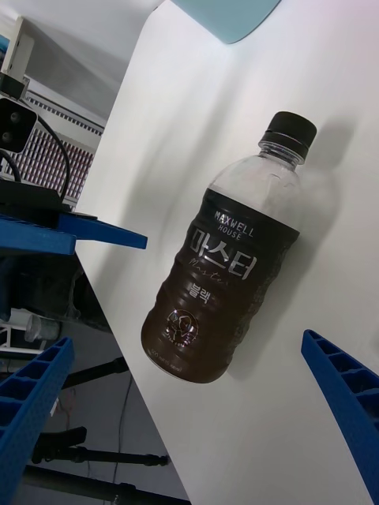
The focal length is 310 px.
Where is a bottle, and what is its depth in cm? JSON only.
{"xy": [244, 229], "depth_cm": 18.4}
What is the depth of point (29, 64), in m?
1.826
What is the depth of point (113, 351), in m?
2.342
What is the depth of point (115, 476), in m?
1.838
